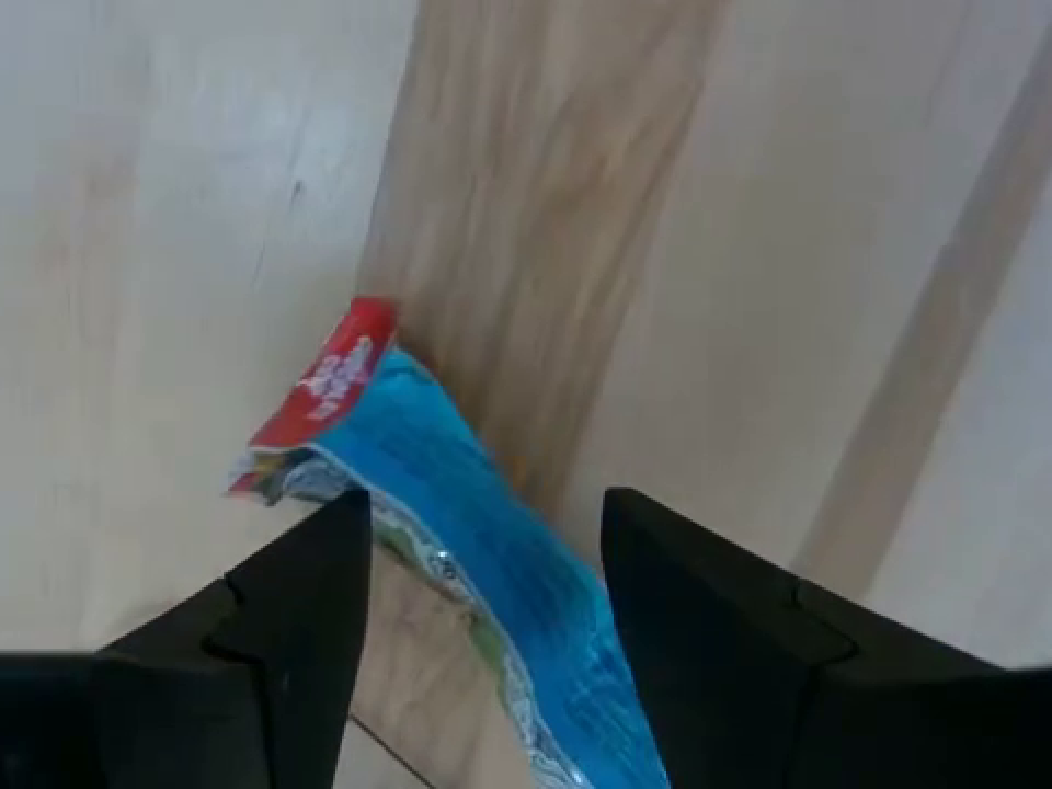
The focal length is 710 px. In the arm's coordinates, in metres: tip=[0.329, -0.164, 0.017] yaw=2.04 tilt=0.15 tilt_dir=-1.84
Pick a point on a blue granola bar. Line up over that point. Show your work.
Blue granola bar: pixel (474, 546)
Where the gripper would land: (492, 502)
Offset right in the image ≈ -0.002 m
Offset up in the image ≈ -0.007 m
Image right, in the arm's axes = (cos(yaw), sin(yaw)) = (cos(2.04), sin(2.04)) = (-0.452, 0.892)
Image up, in the arm's axes = (-sin(yaw), cos(yaw)) = (-0.892, -0.452)
Move = offset right × image right + offset up × image up = -0.002 × (-0.452, 0.892) + (-0.007) × (-0.892, -0.452) = (0.007, 0.001) m
Target = tip + move = (0.329, -0.164) + (0.007, 0.001) = (0.336, -0.163) m
Distance to move = √(0.007² + 0.001²) = 0.007 m
Lined up before moving (within 0.02 m)? 0.007 < 0.02, so yes
